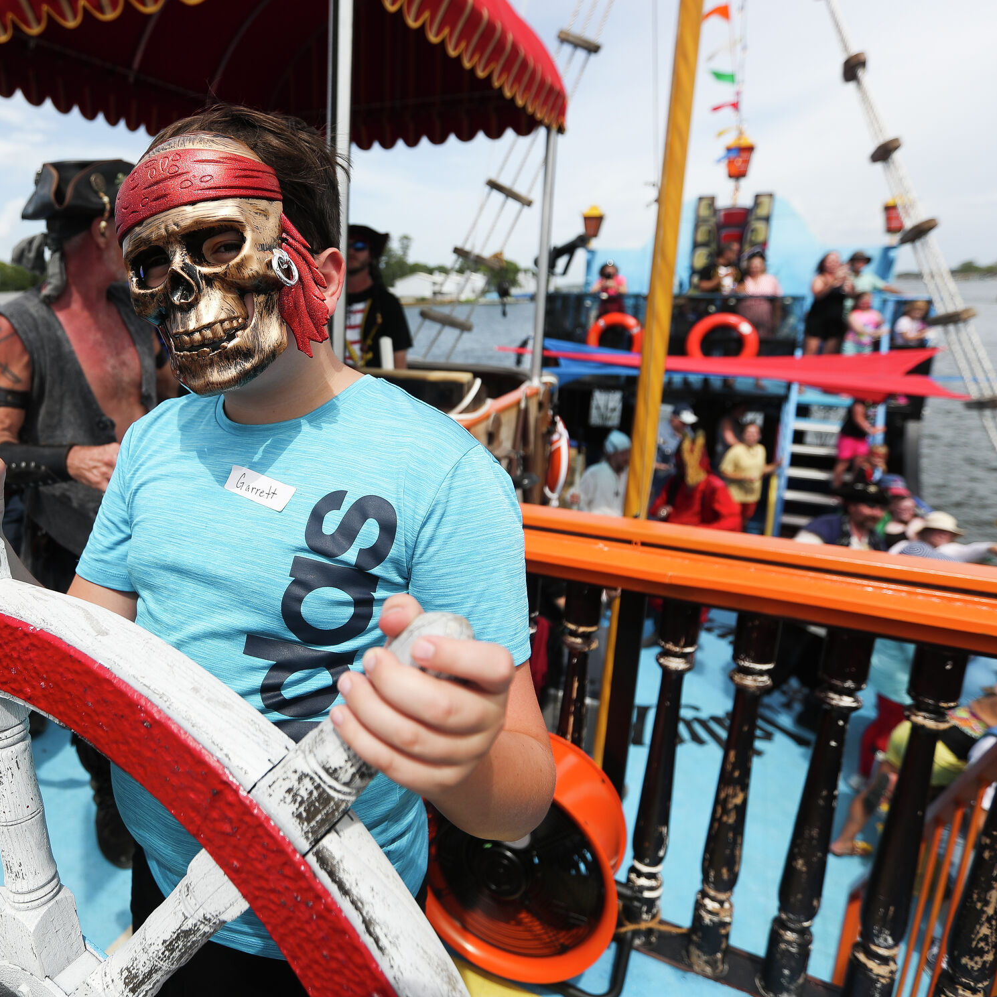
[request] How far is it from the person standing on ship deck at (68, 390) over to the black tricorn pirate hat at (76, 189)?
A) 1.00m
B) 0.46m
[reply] B
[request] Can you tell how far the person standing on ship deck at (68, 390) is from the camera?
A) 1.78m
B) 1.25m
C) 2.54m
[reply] A
